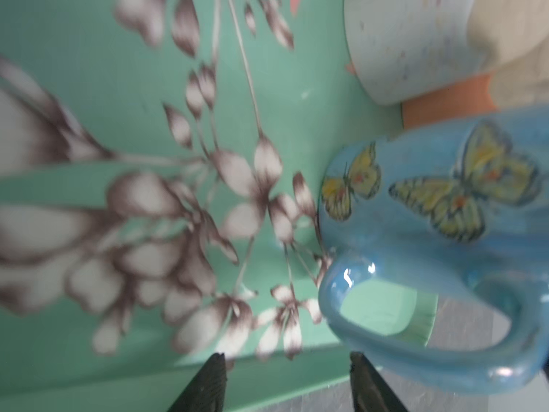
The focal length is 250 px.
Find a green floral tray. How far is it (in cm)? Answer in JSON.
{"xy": [133, 250], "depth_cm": 8.5}
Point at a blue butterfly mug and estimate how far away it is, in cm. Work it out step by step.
Position in the image: (492, 208)
Opposite edges: (480, 116), (481, 392)
Apparent size = sqrt((481 - 480)^2 + (392 - 116)^2) = 276 px
Physical size ≈ 9.4 cm
Depth = focal length * physical size / apparent size = 250 * 9.4 / 276 = 8.5 cm
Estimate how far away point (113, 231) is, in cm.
8.1
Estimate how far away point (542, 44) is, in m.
0.150
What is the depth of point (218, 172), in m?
0.105
